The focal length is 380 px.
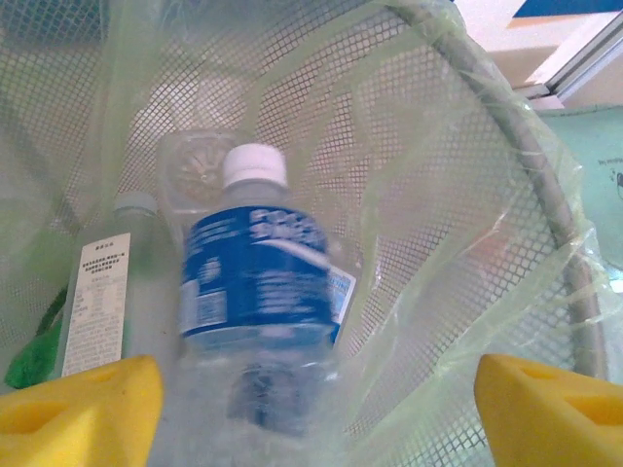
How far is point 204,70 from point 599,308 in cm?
19.7

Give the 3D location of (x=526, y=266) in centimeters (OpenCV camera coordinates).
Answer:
(7.0, 1.1, 12.5)

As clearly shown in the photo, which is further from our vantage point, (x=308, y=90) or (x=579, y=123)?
(x=579, y=123)

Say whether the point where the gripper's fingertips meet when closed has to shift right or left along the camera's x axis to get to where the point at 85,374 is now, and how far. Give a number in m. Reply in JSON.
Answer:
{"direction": "left", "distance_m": 0.050}

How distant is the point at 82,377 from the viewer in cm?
8.0

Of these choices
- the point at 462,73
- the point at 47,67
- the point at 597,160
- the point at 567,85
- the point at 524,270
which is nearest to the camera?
the point at 524,270

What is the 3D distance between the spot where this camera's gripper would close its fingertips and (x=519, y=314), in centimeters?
7.2

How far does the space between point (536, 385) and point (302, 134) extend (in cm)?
17.0

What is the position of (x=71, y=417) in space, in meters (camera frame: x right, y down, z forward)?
(-0.041, 0.031, 0.064)

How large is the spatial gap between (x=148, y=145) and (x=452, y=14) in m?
0.184

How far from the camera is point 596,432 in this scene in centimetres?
5.8

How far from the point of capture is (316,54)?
0.176m

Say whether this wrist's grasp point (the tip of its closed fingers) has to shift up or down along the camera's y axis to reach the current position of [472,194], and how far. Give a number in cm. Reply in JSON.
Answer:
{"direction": "up", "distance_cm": 5.0}

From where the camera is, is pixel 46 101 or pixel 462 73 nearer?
pixel 462 73

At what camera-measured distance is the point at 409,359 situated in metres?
0.180

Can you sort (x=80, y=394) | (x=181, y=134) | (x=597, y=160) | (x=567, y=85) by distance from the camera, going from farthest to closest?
1. (x=567, y=85)
2. (x=597, y=160)
3. (x=181, y=134)
4. (x=80, y=394)

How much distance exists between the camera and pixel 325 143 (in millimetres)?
206

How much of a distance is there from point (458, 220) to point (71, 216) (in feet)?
0.815

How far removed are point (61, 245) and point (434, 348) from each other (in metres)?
0.259

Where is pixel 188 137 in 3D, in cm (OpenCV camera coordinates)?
(-7.7, -5.9, 23.6)

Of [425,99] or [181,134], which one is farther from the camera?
[181,134]

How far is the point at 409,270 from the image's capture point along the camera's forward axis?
0.613 ft

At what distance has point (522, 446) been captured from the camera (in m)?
0.074

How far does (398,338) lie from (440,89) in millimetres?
116

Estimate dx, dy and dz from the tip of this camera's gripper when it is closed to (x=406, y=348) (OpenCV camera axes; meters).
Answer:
(0.044, 0.021, 0.090)

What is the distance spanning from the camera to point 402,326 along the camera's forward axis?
7.40 inches

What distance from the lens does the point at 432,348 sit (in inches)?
6.59
